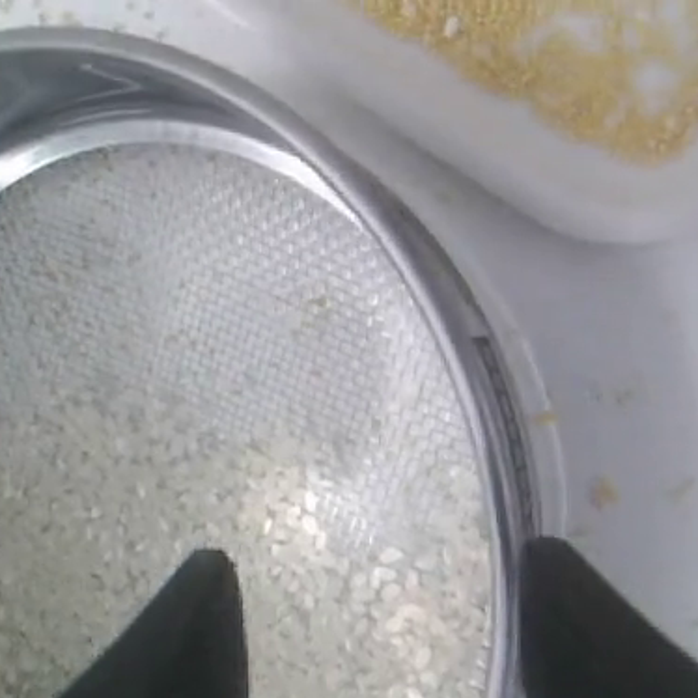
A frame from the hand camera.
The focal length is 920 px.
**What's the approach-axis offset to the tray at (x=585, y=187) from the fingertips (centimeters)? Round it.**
Looks like 8 centimeters.

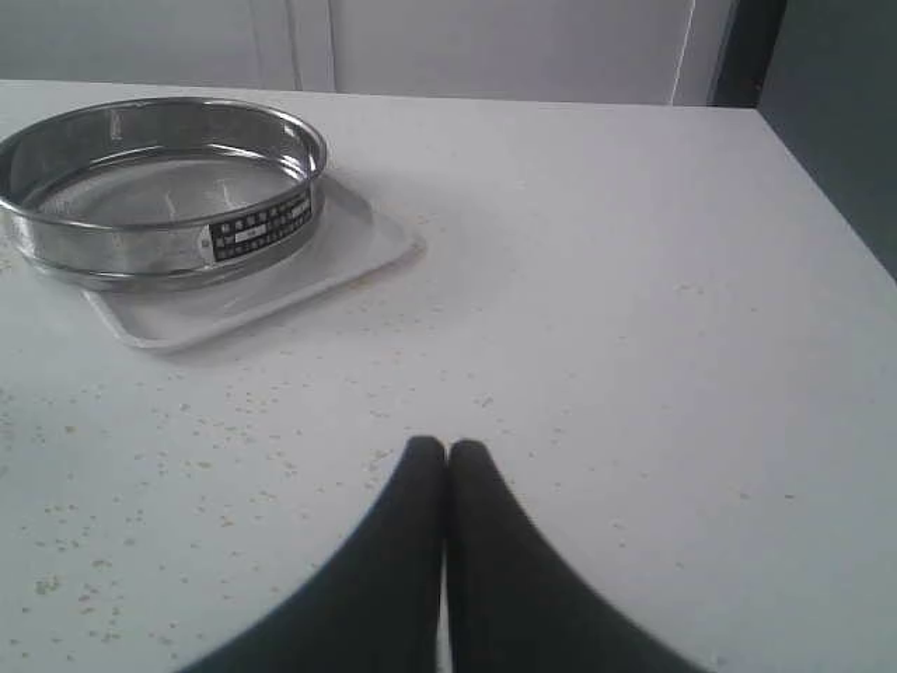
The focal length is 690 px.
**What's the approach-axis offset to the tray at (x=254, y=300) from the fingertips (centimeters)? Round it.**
Looks like 30 centimeters.

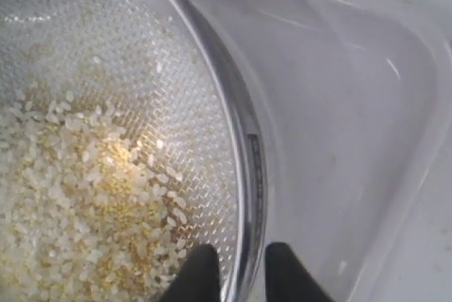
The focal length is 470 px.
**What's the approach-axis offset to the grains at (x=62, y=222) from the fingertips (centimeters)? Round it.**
Looks like 7 centimeters.

